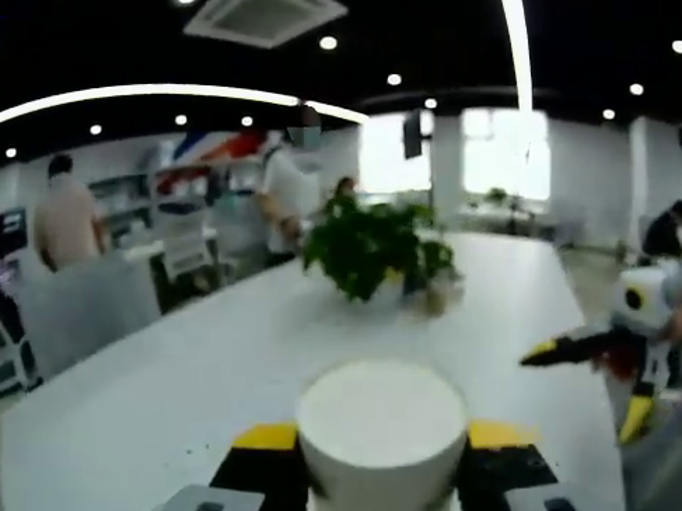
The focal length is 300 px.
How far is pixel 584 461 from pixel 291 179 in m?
1.524

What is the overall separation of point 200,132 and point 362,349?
5706mm

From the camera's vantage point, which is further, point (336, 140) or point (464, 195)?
point (336, 140)

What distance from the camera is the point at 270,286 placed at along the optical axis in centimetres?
106.5

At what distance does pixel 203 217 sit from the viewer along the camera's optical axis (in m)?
2.879

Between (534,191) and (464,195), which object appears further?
(464,195)

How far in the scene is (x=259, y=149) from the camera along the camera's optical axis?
5950 mm

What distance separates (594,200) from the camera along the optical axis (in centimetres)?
368.8

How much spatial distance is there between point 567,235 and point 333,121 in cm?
530.1

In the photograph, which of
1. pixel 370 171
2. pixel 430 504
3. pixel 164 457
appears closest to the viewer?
pixel 430 504

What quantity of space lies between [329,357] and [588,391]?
52.4 cm

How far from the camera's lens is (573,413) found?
0.322 m

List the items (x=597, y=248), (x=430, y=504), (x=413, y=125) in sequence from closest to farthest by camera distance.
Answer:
(x=430, y=504) → (x=413, y=125) → (x=597, y=248)

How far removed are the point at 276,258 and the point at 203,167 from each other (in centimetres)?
431.7

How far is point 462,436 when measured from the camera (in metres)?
0.064

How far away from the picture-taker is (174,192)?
451.2 centimetres

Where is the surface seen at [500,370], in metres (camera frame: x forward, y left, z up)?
(0.478, -0.302, -0.212)

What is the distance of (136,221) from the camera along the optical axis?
397.3 centimetres

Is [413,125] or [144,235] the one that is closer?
[413,125]

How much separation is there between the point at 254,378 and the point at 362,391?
20.54 inches

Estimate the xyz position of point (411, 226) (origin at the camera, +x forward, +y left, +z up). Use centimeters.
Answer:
(69.9, -16.5, 7.2)

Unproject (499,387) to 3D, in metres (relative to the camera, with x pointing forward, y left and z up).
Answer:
(0.431, -0.274, -0.224)

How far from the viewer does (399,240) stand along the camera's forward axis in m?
0.681
